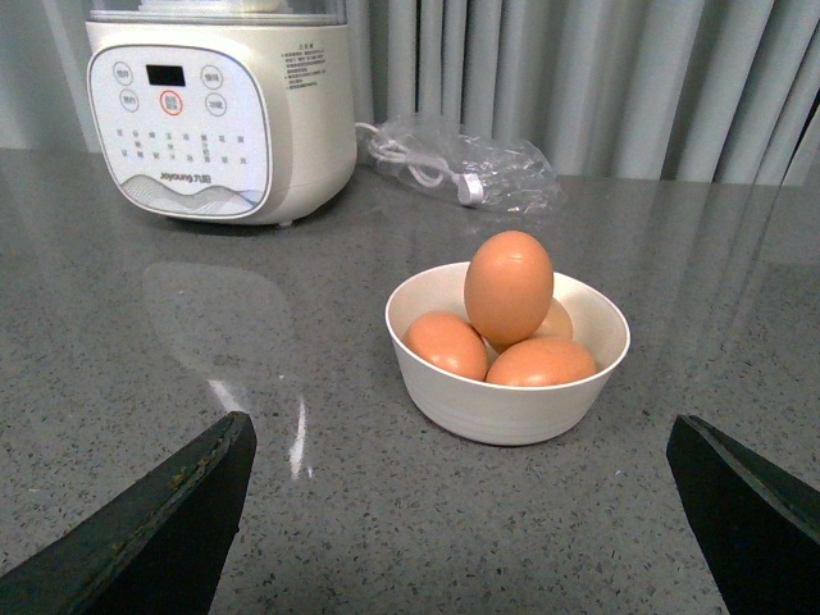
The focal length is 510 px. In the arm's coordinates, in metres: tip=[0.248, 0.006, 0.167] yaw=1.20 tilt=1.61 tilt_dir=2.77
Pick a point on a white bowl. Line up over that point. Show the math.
White bowl: pixel (500, 413)
Where the gripper would land: below the image
Offset right in the image ≈ 0.028 m
Offset up in the image ≈ 0.093 m
Image right, in the arm's axes = (cos(yaw), sin(yaw)) = (cos(1.20), sin(1.20)) = (0.362, 0.932)
Image up, in the arm's axes = (-sin(yaw), cos(yaw)) = (-0.932, 0.362)
Move = offset right · image right + offset up · image up = 0.028 · (0.362, 0.932) + 0.093 · (-0.932, 0.362) = (-0.077, 0.060) m
New position = tip + move = (0.248, 0.006) + (-0.077, 0.060) = (0.171, 0.066) m
Length of the move = √((-0.077)² + 0.060²) = 0.098 m
Lined up already (within 0.02 m)? 0.098 ≥ 0.02, so no
